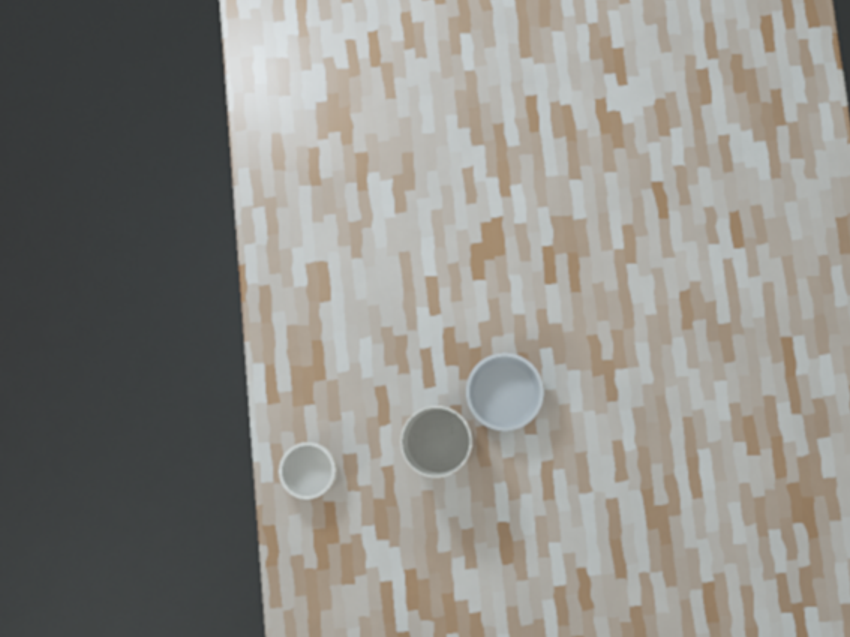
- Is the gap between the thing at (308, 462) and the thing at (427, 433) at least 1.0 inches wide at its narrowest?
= yes
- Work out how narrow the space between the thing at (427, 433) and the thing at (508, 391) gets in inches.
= 0.3
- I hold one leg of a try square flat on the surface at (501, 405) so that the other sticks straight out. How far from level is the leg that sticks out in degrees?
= 90
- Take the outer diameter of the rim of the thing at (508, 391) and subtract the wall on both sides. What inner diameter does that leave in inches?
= 2.2
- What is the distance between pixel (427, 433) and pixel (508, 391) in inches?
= 2.9
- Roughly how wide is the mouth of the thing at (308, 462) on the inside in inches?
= 1.6
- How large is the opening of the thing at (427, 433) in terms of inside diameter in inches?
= 2.0
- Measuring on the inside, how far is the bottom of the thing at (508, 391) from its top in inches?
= 0.8
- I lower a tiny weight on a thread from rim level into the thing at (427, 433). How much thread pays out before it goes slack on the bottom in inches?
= 2.1
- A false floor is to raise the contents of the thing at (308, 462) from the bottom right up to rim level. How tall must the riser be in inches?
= 0.8
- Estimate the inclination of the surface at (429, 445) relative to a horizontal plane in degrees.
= 0
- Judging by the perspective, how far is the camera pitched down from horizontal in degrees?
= 83
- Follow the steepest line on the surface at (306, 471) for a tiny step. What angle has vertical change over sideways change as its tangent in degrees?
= 0
